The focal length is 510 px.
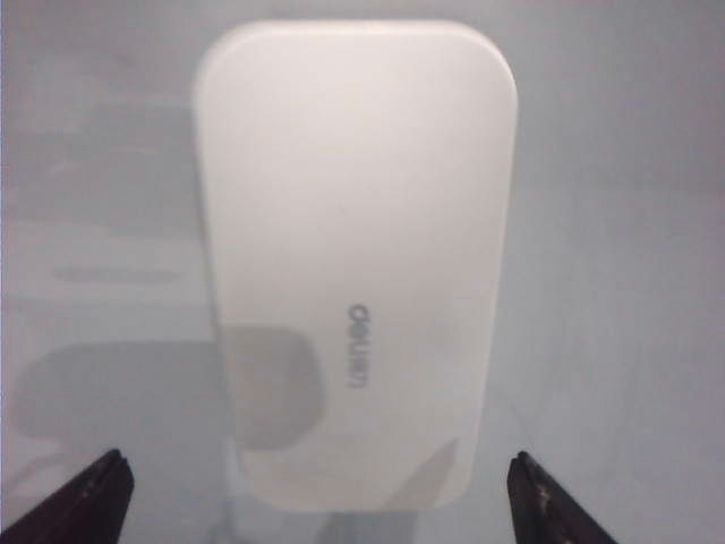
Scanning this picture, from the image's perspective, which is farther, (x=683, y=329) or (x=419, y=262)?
(x=683, y=329)

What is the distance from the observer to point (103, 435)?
0.156 meters

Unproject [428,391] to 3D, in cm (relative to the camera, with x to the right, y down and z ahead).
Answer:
(1.5, 3.0, 12.7)

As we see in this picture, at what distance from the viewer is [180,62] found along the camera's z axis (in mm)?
116

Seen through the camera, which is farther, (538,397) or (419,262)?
(538,397)

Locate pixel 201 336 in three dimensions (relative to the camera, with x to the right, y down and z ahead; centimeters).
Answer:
(-4.7, 1.8, 14.4)

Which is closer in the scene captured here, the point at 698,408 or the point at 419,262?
the point at 419,262

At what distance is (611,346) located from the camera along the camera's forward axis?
0.152m

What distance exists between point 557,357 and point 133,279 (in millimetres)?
121

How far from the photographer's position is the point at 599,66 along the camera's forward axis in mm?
120

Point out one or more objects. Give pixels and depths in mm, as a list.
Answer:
- glossy pale whiteboard (634,227): 137 mm

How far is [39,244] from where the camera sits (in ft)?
0.432

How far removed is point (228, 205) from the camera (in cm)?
10.3

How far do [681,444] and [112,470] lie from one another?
6.61 inches

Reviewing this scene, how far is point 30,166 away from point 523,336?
0.136 meters

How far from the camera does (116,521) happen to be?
8.9cm

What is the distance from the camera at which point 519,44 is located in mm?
117
